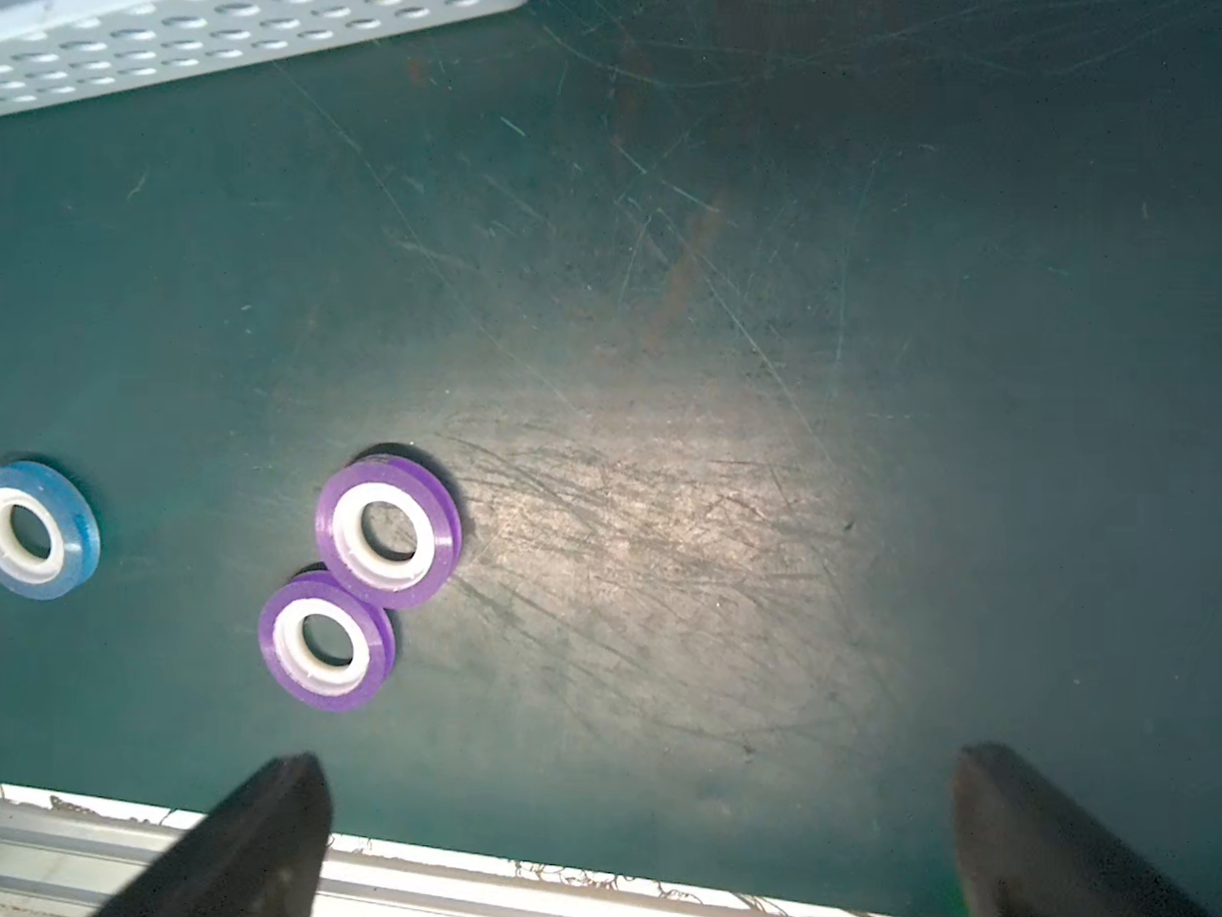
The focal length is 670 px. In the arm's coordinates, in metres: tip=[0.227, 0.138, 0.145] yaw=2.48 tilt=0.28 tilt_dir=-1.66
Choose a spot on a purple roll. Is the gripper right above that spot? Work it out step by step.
Purple roll: at (391, 480)
Where the gripper would land: (690, 493)
Offset right in the image ≈ -0.105 m
Offset up in the image ≈ 0.000 m
Image right, in the arm's axes = (cos(yaw), sin(yaw)) = (cos(2.48), sin(2.48)) = (-0.789, 0.614)
Image up, in the arm's axes = (-sin(yaw), cos(yaw)) = (-0.614, -0.789)
Move = offset right * image right + offset up * image up = -0.105 * (-0.789, 0.614) + 0.000 * (-0.614, -0.789) = (0.083, -0.064) m
Target = tip + move = (0.227, 0.138) + (0.083, -0.064) = (0.310, 0.074) m
Distance to move = sqrt(0.083^2 + (-0.064)^2) = 0.105 m
Lined up (within 0.02 m)? 0.105 >= 0.02, so no
